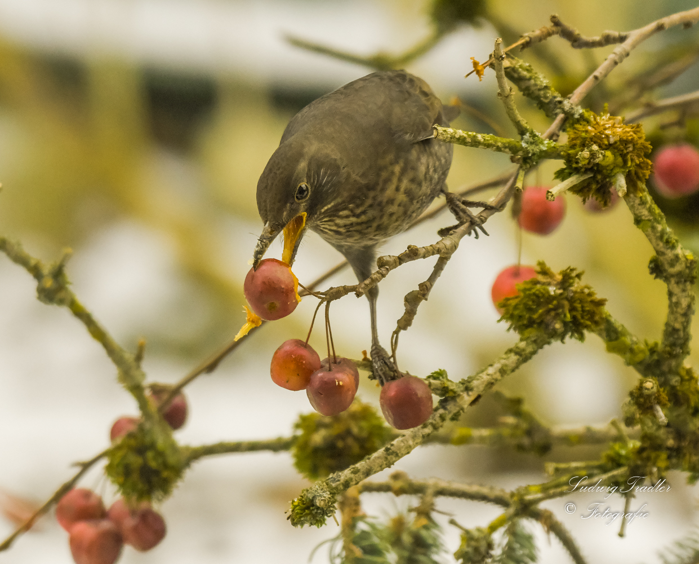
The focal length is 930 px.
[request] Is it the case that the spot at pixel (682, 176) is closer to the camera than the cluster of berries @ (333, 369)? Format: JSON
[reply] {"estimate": false}
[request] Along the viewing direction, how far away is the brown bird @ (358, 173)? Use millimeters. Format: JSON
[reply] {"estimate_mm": 435}
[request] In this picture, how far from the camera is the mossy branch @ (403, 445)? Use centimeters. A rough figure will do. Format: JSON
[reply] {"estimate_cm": 34}
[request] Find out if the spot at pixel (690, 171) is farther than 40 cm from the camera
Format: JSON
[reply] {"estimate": true}
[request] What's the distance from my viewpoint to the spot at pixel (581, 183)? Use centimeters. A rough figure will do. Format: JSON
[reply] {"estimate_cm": 37}
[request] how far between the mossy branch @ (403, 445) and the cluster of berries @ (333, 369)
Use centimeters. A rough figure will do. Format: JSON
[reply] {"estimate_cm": 4}
